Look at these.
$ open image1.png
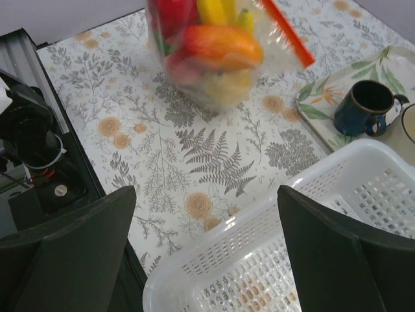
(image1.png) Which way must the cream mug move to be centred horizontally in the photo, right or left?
left
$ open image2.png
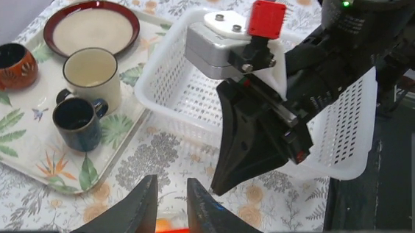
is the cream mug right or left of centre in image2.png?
left
